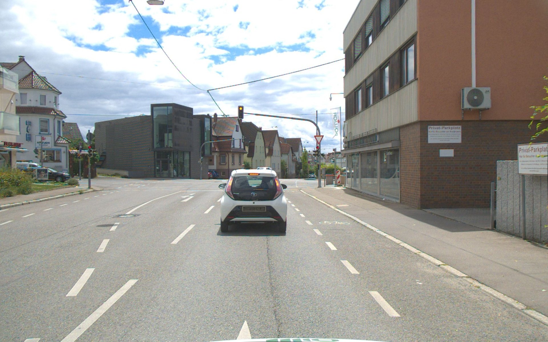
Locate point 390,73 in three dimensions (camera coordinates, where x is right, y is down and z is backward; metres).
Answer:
(5.07, -4.08, -20.87)

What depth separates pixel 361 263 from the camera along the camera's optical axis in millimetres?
7648

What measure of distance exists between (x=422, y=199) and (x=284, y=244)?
855 cm

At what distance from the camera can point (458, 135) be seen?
1602 centimetres

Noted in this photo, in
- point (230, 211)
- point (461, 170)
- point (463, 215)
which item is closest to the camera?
point (230, 211)

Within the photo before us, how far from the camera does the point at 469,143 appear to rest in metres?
16.4

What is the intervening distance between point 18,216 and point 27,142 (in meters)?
44.3

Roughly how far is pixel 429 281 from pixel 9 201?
66.4 ft

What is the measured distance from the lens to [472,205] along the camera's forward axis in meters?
16.4

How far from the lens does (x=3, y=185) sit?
909 inches

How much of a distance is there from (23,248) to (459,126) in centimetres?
1390

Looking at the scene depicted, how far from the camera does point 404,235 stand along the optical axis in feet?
35.0

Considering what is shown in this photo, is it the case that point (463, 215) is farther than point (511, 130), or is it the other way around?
point (511, 130)

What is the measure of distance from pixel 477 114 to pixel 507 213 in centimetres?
643

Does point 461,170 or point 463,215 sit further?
point 461,170

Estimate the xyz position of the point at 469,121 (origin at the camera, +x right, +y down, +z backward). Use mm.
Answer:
(6796, -1577, -16359)

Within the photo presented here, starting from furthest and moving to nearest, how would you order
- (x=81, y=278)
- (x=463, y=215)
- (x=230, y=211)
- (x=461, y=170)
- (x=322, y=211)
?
(x=322, y=211)
(x=461, y=170)
(x=463, y=215)
(x=230, y=211)
(x=81, y=278)

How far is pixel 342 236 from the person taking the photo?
10.8 metres

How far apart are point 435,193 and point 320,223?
5.43 meters

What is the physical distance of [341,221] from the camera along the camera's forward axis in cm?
1378

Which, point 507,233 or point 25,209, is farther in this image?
point 25,209

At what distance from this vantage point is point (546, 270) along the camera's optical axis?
6876mm

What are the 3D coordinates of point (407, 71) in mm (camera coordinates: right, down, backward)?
(5096, -3627, -18153)
